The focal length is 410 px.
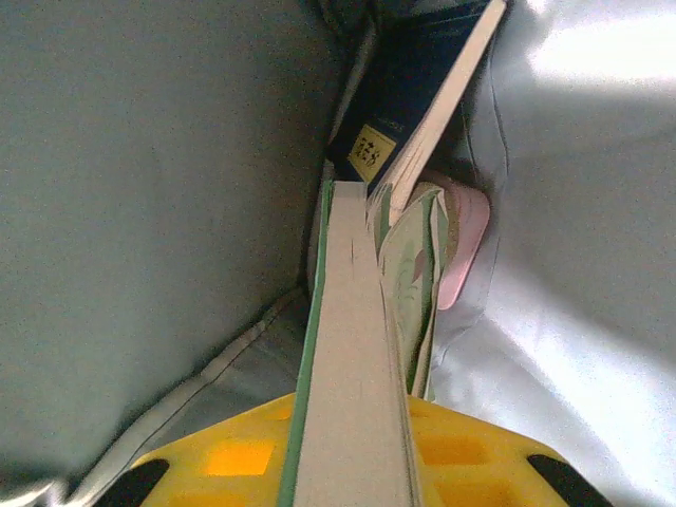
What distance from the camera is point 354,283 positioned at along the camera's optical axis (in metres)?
0.09

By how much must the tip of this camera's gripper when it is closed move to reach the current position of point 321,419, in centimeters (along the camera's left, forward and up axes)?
(0.4, -3.4, 1.1)

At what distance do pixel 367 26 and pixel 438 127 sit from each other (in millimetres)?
195

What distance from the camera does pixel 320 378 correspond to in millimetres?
66

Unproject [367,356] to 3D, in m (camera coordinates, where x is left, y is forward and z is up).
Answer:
(-0.004, 0.071, -0.018)

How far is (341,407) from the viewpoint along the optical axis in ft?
0.20

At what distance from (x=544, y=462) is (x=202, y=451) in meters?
0.05

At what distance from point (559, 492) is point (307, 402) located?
0.118ft

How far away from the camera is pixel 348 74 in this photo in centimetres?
38.4

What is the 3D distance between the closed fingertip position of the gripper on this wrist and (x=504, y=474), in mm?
42

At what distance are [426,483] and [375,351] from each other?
22 millimetres

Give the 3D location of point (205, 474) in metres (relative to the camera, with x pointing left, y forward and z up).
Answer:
(0.020, 0.060, -0.033)

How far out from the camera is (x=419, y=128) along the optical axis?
22.2 cm

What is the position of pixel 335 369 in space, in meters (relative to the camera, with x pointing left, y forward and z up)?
(0.001, 0.068, -0.019)

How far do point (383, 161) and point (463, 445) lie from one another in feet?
0.64

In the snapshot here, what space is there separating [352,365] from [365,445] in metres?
0.01

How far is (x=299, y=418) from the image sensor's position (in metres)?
0.06

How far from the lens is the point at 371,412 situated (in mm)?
61

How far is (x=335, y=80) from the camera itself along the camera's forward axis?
39.3cm

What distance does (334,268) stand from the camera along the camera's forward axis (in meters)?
0.09
